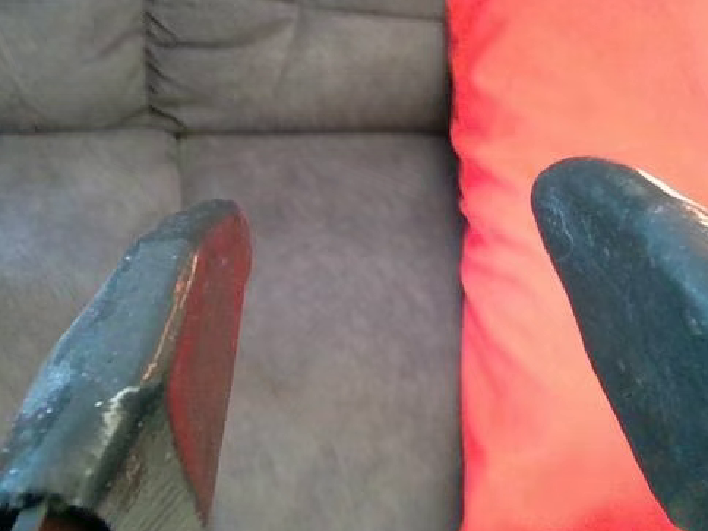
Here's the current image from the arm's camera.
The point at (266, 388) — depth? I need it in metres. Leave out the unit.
0.425
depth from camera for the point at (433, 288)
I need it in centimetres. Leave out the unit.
49.5
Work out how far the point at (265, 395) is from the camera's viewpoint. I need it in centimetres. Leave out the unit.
42.2
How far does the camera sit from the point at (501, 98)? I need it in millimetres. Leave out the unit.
507
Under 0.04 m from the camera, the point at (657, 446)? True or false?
False
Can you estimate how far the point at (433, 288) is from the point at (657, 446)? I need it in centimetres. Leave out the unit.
42.1
